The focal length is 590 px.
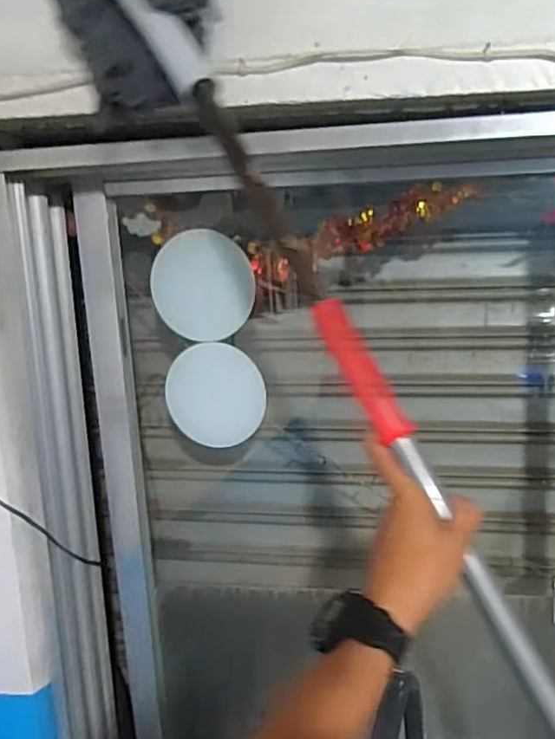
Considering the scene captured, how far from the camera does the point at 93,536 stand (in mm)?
943

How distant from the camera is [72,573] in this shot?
0.901 meters

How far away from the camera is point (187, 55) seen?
0.621 m

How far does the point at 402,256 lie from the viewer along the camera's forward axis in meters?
0.930

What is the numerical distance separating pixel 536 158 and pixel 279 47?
0.314 metres

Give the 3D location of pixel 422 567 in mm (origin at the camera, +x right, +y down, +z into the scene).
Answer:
(111, 150, 421)

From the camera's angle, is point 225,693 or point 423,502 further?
point 225,693

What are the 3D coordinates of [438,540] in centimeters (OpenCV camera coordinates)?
(12.6, 13.3, 43.2)

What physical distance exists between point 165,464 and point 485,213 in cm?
71.7

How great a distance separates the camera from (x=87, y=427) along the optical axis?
940 millimetres

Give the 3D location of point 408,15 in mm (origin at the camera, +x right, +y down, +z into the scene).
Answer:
(141, -360, 626)

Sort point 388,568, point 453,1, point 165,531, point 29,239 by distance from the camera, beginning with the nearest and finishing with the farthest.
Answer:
point 388,568 < point 453,1 < point 29,239 < point 165,531

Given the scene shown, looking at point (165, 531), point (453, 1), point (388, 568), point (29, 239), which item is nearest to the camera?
point (388, 568)

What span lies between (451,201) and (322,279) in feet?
0.904

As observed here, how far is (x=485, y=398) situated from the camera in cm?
92.0

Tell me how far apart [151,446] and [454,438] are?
0.559m

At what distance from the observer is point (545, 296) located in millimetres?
863

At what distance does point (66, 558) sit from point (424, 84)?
30.18 inches

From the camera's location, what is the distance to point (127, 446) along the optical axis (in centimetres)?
91.7

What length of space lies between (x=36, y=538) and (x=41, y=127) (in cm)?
52.1

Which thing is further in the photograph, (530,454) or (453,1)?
(530,454)

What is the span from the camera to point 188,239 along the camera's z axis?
2.701 ft

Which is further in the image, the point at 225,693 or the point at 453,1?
the point at 225,693
